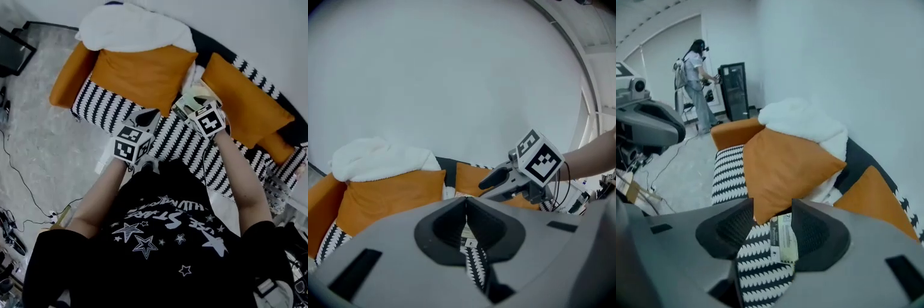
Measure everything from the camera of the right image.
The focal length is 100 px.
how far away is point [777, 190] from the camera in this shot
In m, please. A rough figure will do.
Roughly 0.34 meters.
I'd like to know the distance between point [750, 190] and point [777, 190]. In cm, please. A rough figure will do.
Roughly 14 centimeters.
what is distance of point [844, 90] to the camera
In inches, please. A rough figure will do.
Roughly 11 inches.
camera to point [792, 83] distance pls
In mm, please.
Roughly 653 millimeters.
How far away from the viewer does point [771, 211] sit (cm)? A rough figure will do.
Roughly 35 centimeters.
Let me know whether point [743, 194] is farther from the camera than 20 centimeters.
Yes.
